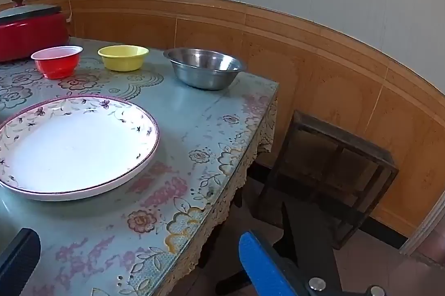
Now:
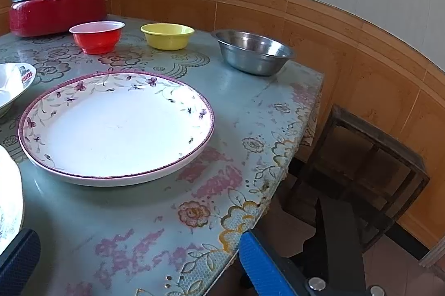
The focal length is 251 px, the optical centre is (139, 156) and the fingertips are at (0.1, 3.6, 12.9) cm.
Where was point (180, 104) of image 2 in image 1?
[130, 124]
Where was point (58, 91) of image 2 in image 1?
[20, 117]
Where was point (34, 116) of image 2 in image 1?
out of view
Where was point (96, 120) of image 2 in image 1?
[54, 142]
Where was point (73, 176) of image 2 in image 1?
[34, 193]
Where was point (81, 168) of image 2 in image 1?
[41, 185]
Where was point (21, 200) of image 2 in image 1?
out of view
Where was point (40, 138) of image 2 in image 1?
[5, 160]
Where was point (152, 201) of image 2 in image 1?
[103, 212]
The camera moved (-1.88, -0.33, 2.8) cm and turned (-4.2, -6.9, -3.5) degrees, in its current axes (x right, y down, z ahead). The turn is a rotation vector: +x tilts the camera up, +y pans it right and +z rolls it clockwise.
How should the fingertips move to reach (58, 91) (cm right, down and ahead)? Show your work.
Match in image 1: (20, 117)
Lens distortion: too large to triangulate
Estimated depth ≈ 30.8 cm
Right of the camera ≈ -10.6 cm
Down from the camera ≈ -8.6 cm
Offset = (right, down, depth) - fingertips = (-10.6, -8.6, 30.8) - (0.1, 3.6, 12.9) = (-10.7, -12.2, 17.9) cm
Between the fingers? no
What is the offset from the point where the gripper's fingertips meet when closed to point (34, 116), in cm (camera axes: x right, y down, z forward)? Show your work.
Match in image 1: out of view, so can't triangulate
Estimated depth ≈ 27.0 cm
Right of the camera ≈ -12.1 cm
Down from the camera ≈ -4.7 cm
Offset = (right, down, depth) - fingertips = (-12.1, -4.7, 27.0) - (0.1, 3.6, 12.9) = (-12.2, -8.3, 14.1) cm
Between the fingers? no
